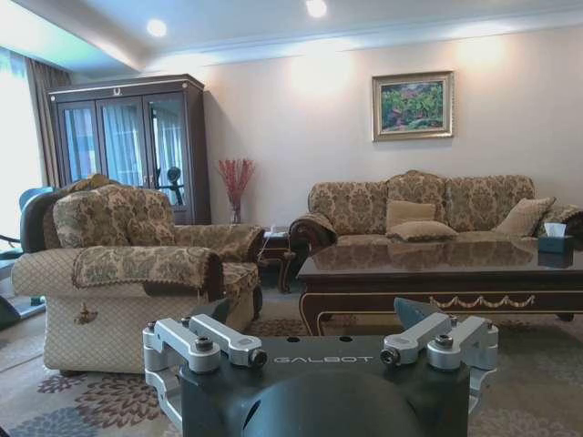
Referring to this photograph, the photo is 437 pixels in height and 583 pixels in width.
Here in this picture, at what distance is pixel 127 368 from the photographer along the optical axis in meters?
1.753

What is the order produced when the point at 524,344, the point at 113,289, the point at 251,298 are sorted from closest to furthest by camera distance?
1. the point at 113,289
2. the point at 524,344
3. the point at 251,298

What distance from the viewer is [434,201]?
3408mm

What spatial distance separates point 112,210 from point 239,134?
7.264 ft

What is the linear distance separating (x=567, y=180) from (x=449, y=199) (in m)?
1.220

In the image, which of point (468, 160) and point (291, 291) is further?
point (468, 160)

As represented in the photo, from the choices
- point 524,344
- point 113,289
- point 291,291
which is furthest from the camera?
point 291,291

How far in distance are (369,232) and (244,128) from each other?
175.3 cm

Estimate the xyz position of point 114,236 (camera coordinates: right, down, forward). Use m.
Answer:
(-0.944, 0.070, 1.892)

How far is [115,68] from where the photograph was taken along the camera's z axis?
389.7cm

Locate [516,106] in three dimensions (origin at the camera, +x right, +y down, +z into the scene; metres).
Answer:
(2.204, -1.143, 3.494)

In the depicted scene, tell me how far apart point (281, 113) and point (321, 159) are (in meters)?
0.661

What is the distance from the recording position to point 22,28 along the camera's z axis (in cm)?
293.9

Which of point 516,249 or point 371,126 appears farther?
point 371,126

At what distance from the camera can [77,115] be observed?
380.5 cm

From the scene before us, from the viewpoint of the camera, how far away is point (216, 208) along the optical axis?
404.2 centimetres

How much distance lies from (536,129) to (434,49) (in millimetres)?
1275

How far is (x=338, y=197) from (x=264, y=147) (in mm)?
1014

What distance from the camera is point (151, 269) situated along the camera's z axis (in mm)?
1539

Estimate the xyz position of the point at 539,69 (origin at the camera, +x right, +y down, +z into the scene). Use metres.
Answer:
(2.389, -1.486, 3.437)

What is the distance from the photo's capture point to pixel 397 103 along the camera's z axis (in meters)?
3.659

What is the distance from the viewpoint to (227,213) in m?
4.019

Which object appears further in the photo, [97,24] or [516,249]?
[97,24]
